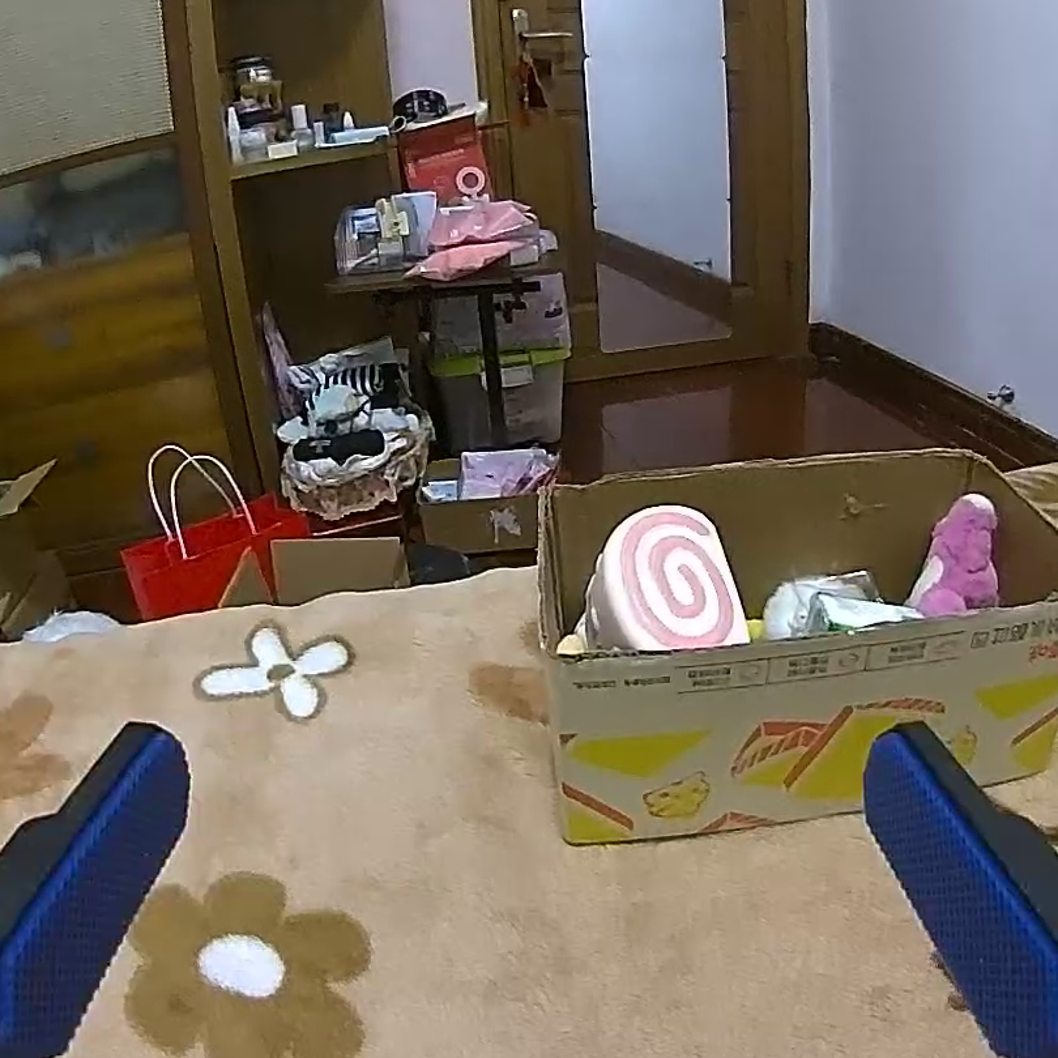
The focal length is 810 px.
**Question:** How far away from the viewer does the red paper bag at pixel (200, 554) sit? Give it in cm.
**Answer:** roughly 89.4 centimeters

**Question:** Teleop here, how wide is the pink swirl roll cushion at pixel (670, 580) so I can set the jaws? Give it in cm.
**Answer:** roughly 5.9 centimeters

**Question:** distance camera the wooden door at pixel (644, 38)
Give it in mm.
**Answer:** roughly 1850 millimeters

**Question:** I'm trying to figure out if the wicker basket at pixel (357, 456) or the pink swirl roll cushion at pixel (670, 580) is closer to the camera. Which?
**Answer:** the pink swirl roll cushion

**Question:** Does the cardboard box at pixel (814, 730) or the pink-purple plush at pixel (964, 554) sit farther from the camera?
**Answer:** the pink-purple plush

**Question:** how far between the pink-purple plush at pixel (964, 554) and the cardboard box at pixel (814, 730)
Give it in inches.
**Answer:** roughly 5.3 inches

